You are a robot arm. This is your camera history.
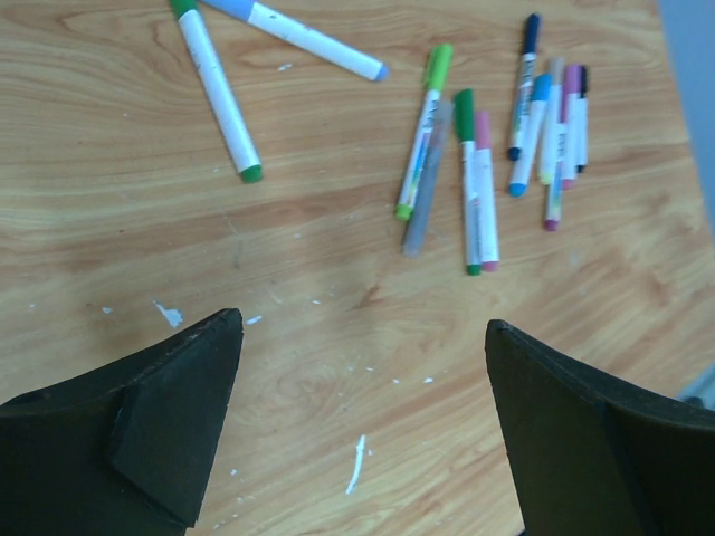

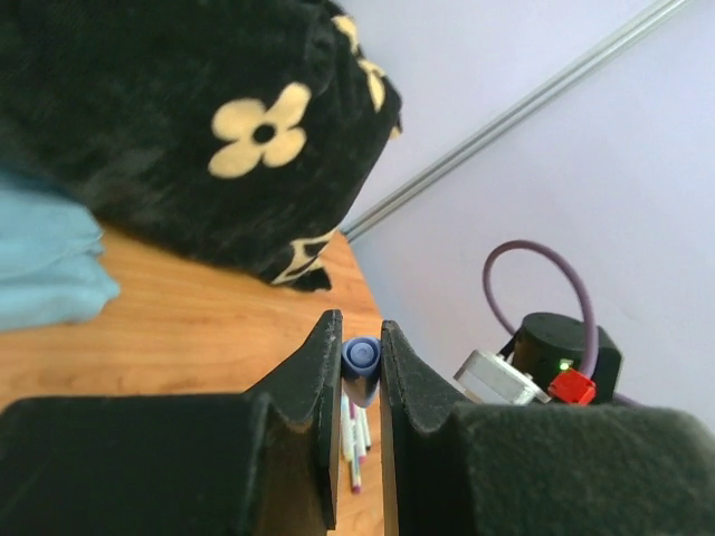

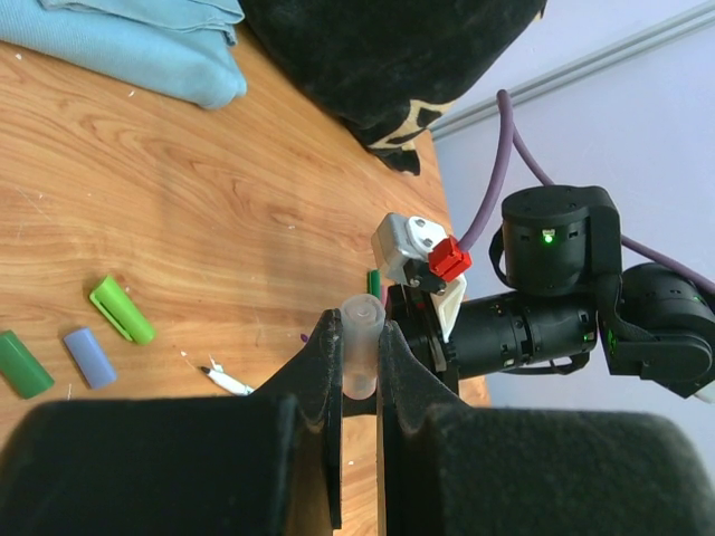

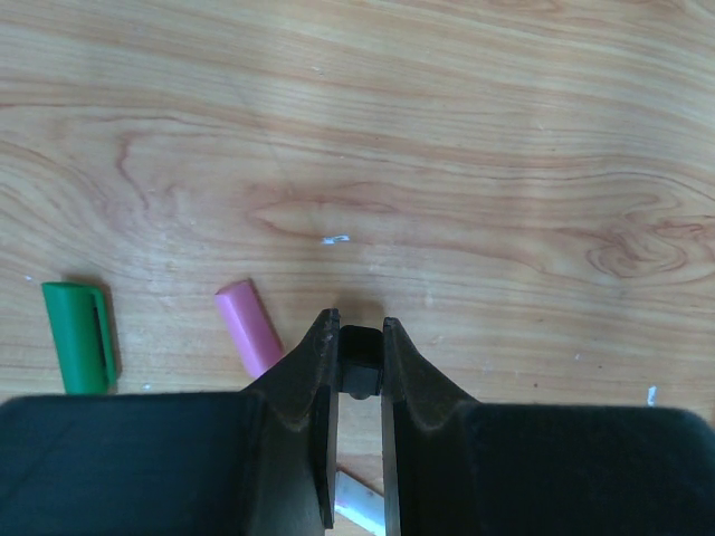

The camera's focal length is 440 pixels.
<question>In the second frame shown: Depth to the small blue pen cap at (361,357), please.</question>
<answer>12.5 centimeters</answer>
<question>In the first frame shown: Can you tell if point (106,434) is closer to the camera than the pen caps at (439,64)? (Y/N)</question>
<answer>Y</answer>
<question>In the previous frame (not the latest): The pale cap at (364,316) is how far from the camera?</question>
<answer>13.4 centimeters</answer>
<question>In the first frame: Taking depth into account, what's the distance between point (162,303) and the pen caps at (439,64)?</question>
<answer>24.8 centimeters</answer>
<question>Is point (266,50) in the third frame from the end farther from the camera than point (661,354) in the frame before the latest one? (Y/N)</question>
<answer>Y</answer>
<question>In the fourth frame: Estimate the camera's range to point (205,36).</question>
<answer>13.2 centimeters</answer>
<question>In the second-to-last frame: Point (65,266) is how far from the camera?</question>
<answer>22.2 centimeters</answer>
